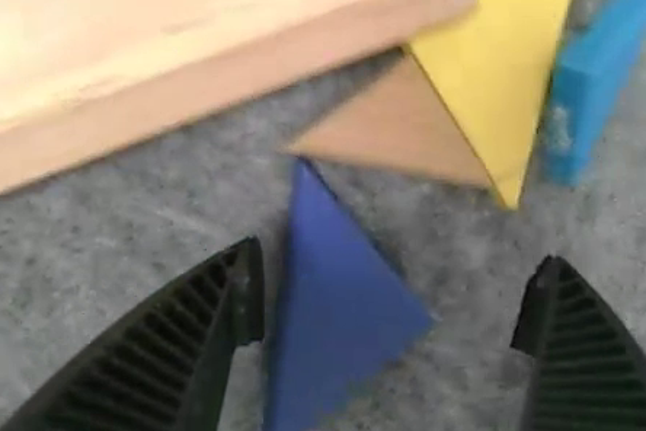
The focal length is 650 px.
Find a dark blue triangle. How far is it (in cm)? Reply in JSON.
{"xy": [349, 316], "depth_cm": 13.9}
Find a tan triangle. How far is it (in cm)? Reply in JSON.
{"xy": [395, 124], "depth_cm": 13.5}
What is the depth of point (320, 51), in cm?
12.3
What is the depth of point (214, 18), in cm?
12.4
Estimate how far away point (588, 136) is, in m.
0.145
